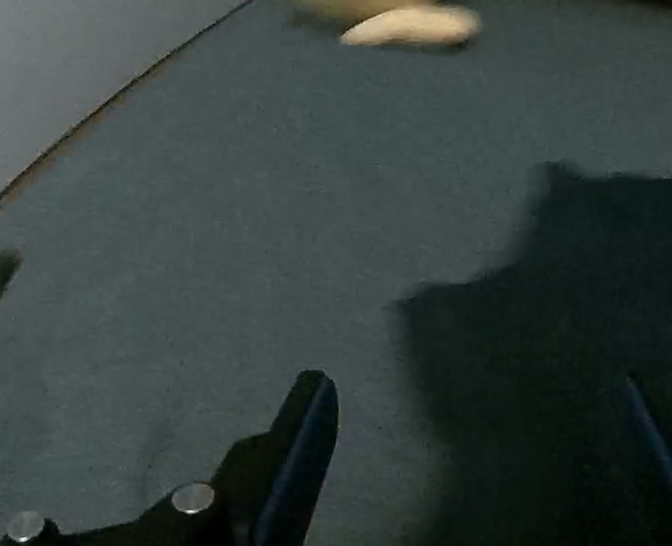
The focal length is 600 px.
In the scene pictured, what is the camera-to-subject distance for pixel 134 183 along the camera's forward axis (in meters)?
0.402

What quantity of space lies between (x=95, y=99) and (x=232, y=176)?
46.66 inches

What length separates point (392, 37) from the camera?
511 mm

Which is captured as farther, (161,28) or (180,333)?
(161,28)

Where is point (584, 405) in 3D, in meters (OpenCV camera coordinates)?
(0.104, 0.059, 0.232)

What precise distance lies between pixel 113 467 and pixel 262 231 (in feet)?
0.532

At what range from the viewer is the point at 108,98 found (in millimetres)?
1413

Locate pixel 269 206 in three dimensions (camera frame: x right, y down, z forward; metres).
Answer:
(-0.041, -0.040, 0.363)

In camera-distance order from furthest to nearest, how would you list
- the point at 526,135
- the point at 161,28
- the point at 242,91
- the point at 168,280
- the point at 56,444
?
the point at 161,28, the point at 242,91, the point at 526,135, the point at 168,280, the point at 56,444

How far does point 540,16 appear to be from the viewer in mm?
553

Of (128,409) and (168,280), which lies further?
(168,280)

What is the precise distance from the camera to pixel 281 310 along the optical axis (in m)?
0.301

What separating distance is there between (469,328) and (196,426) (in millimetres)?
135

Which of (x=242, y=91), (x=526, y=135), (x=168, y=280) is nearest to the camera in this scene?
(x=168, y=280)

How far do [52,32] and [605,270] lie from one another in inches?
52.15

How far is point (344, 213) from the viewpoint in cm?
35.0

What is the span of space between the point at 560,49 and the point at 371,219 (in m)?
0.291

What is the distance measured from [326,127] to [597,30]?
319 millimetres

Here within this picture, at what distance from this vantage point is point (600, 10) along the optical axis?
562 millimetres

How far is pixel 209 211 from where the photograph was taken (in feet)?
1.204

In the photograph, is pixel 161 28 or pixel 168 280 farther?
pixel 161 28

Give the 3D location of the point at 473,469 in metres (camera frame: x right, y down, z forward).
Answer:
(0.053, 0.080, 0.225)

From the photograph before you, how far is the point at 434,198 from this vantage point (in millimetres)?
350
